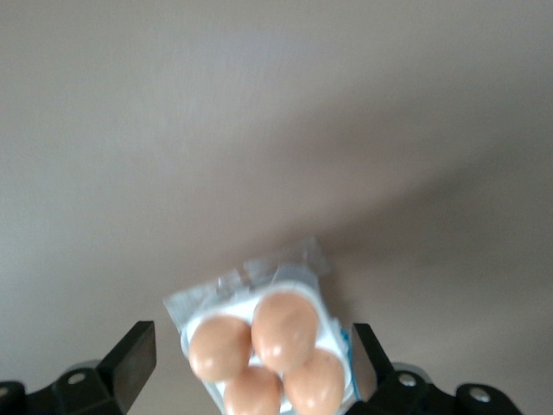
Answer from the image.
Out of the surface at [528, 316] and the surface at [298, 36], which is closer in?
The surface at [298, 36] is closer to the camera.
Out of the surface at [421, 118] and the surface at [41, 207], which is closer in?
The surface at [421, 118] is closer to the camera.
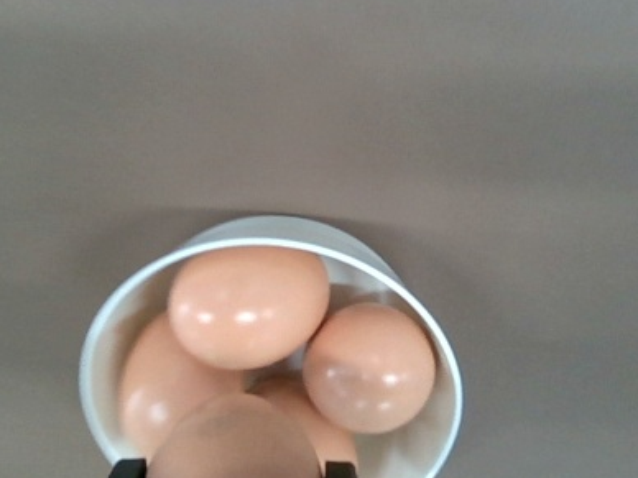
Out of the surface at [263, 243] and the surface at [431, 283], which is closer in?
The surface at [263, 243] is closer to the camera.
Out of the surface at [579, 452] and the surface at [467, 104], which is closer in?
The surface at [467, 104] is closer to the camera.
